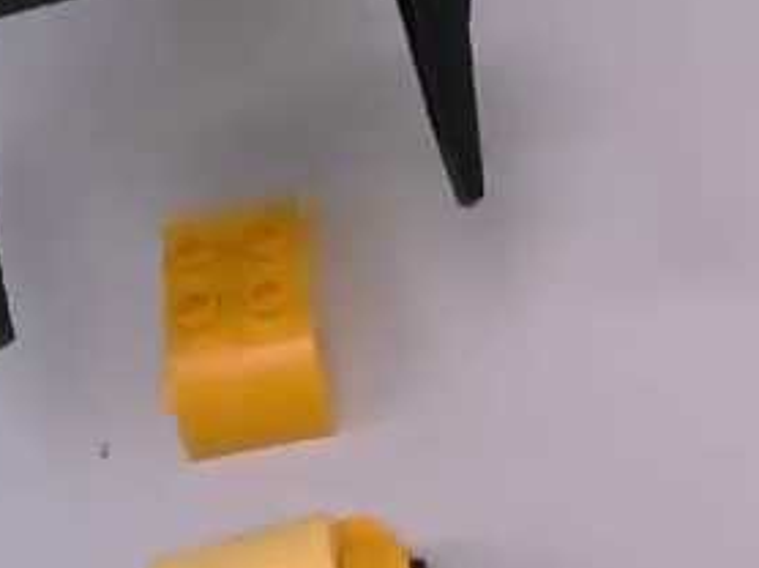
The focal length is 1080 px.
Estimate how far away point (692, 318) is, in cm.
24.8
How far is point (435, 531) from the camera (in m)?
0.221
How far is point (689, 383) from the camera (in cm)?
23.8
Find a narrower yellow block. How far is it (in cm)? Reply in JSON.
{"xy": [244, 383], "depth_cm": 22.3}
